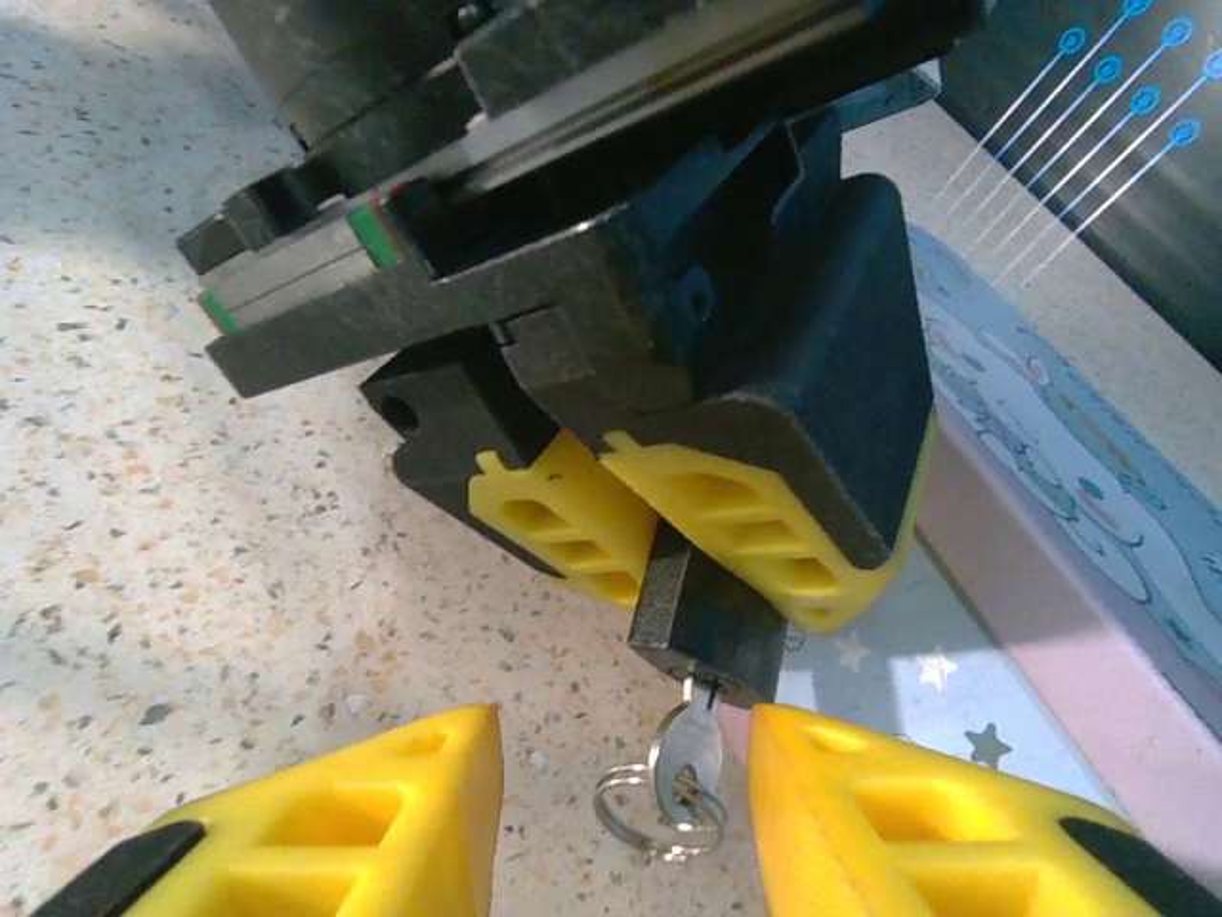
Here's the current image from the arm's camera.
What width must the gripper clear to close on the padlock? Tell me briefly.
Answer:
Best guess: 1.6 centimetres.
